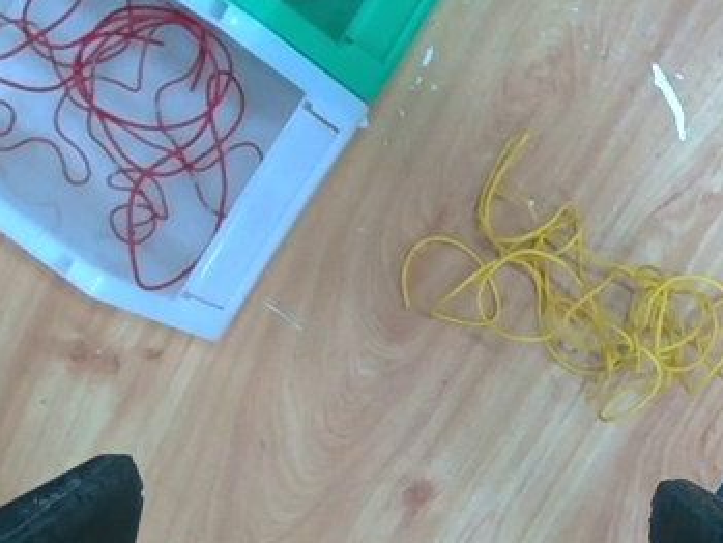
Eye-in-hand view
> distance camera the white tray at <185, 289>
37.5 cm
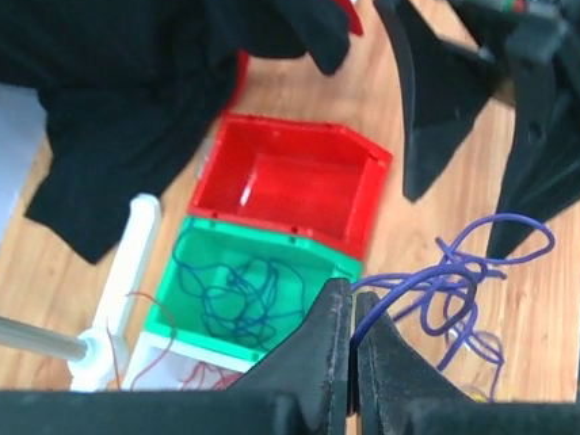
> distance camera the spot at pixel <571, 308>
51.4 cm
